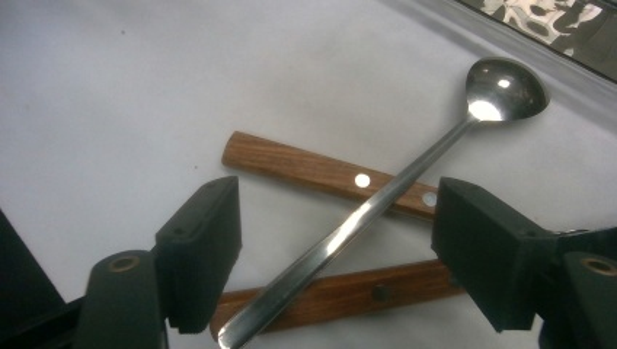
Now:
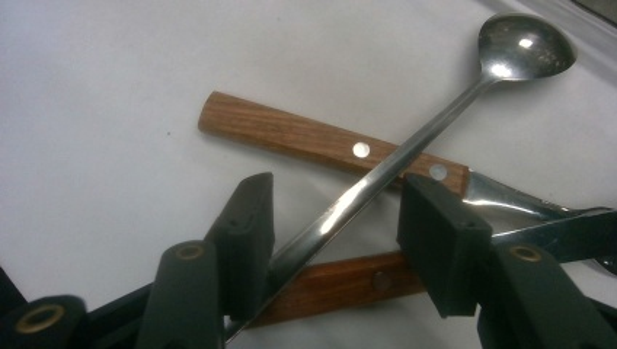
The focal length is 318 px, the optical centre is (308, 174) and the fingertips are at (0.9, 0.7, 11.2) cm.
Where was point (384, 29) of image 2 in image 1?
[382, 74]
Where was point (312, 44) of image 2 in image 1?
[319, 89]
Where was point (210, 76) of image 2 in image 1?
[231, 118]
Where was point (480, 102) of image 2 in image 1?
[468, 137]
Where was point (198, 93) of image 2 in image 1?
[222, 133]
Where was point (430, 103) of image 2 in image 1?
[423, 138]
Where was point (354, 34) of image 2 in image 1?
[356, 79]
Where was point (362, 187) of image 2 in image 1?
[363, 212]
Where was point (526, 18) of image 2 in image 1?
[503, 61]
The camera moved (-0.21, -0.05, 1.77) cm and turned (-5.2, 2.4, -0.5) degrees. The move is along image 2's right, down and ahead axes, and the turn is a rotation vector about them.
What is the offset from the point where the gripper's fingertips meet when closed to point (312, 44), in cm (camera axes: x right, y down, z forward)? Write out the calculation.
Match in image 1: (319, 89)
Lens distortion: small
Corrected for the turn = (319, 89) rotated by (5.2, -2.4, 0.5) degrees = (307, 57)
Parallax in y = 57 - 44 = 13 px
Pixels from centre = 57 - 174 = -117 px
Depth = (focal length * move down - pixels from centre * move ahead) / parallax = (318 * (-0.05) - (-117) * 1.77) / 13 = (-15.9 - (-207.09)) / 13 = 191.19 / 13 = 14.7 cm
Right of the camera = (x - centre x) * depth / focal length = (312 - 308) * 14.7 / 318 = 0.2 cm
Down from the camera = (y - centre y) * depth / focal length = (44 - 174) * 14.7 / 318 = -6.0 cm
Offset = (right, down, depth) - fingertips = (0.2, -6.0, 14.7) - (0.9, 0.7, 11.2) = (-0.7, -6.7, 3.5) cm
Between the fingers? no
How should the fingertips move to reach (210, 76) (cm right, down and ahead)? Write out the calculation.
Match in image 1: (231, 118)
Lens distortion: small
Corrected for the turn = (231, 118) rotated by (5.2, -2.4, 0.5) degrees = (216, 86)
Parallax in y = 86 - 76 = 10 px
Pixels from centre = 86 - 174 = -88 px
Depth = (focal length * move down - pixels from centre * move ahead) / parallax = (318 * (-0.05) - (-88) * 1.77) / 10 = (-15.9 - (-155.76)) / 10 = 139.86 / 10 = 14.0 cm
Right of the camera = (x - centre x) * depth / focal length = (210 - 308) * 14.0 / 318 = -4.3 cm
Down from the camera = (y - centre y) * depth / focal length = (76 - 174) * 14.0 / 318 = -4.3 cm
Offset = (right, down, depth) - fingertips = (-4.3, -4.3, 14.0) - (0.9, 0.7, 11.2) = (-5.2, -5.0, 2.8) cm
Between the fingers? no
